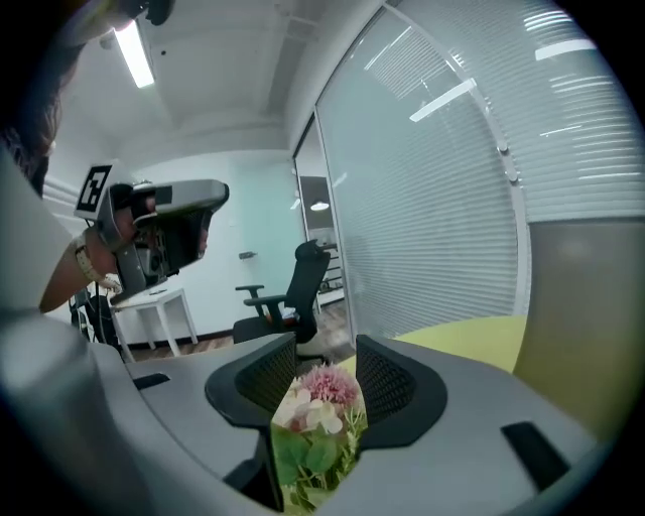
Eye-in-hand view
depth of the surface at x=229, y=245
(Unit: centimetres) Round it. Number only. 168
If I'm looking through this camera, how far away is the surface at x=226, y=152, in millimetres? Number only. 1592
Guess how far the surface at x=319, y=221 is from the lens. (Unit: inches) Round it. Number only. 79
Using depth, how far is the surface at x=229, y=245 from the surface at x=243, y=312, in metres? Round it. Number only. 0.86
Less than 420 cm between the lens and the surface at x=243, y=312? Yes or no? Yes
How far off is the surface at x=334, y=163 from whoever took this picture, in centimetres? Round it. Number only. 107
